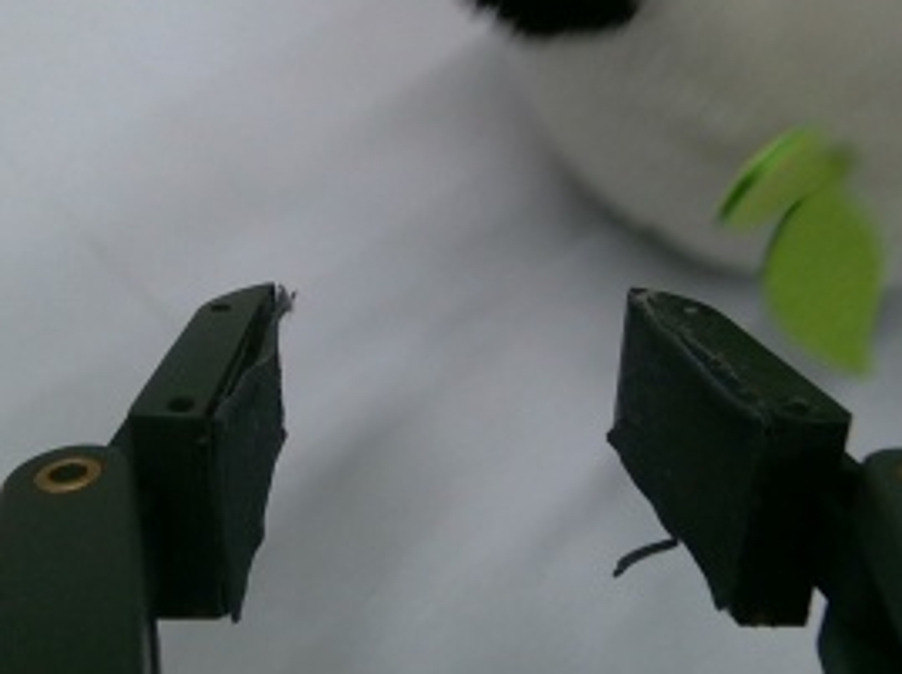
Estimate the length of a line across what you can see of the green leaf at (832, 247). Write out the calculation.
True span ≈ 2.1 cm
Edge pixels: (765, 285), (873, 225)
Apparent span = sqrt((873 - 765)^2 + (285 - 225)^2) = 124 px
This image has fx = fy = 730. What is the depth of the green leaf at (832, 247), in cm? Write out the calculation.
Depth = focal length * true span / apparent span = 730 * 2.1 / 124 = 12.4 cm
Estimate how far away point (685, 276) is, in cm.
16.4
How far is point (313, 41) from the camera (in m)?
0.192
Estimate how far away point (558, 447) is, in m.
0.141
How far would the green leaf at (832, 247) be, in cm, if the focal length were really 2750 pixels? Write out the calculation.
Depth = focal length * true span / apparent span = 2750 * 2.1 / 124 = 46.6 cm
